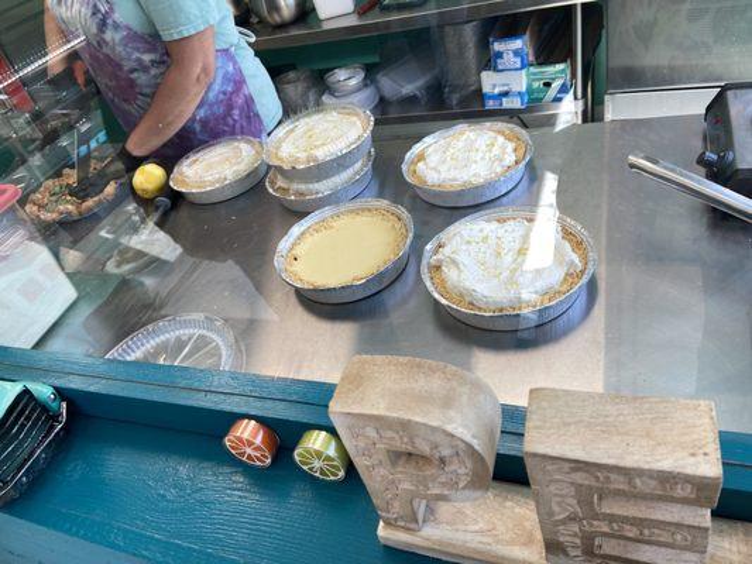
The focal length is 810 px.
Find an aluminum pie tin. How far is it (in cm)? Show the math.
Position in the image: (519, 316)
Edge pixels: (423, 282), (594, 270)
Span in pixels = √((594 − 423)² + (282 − 270)²) = 171 px
True span ≈ 22.5 cm
Depth = focal length × true span ÷ span in pixels = 810 × 22.5 ÷ 171 = 106.6 cm
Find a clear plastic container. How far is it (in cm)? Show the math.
Position in the image: (184, 343)
Edge pixels: (107, 353), (241, 346)
Span in pixels = √((241 − 107)² + (353 − 346)²) = 134 px
True span ≈ 20.1 cm
Depth = focal length × true span ÷ span in pixels = 810 × 20.1 ÷ 134 = 121.5 cm
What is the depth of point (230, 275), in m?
1.337
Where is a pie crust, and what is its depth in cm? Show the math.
Position in the image: (525, 305)
Edge pixels: (443, 296), (586, 265)
Span in pixels = √((586 − 443)² + (296 − 265)²) = 146 px
True span ≈ 20.5 cm
Depth = focal length × true span ÷ span in pixels = 810 × 20.5 ÷ 146 = 113.7 cm
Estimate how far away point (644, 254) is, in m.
1.137
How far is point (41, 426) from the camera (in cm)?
115.5
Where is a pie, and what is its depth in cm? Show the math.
Position in the image: (507, 265)
Edge pixels: (429, 271), (586, 260)
Span in pixels = √((586 − 429)² + (271 − 260)²) = 157 px
True span ≈ 21.7 cm
Depth = focal length × true span ÷ span in pixels = 810 × 21.7 ÷ 157 = 112.0 cm
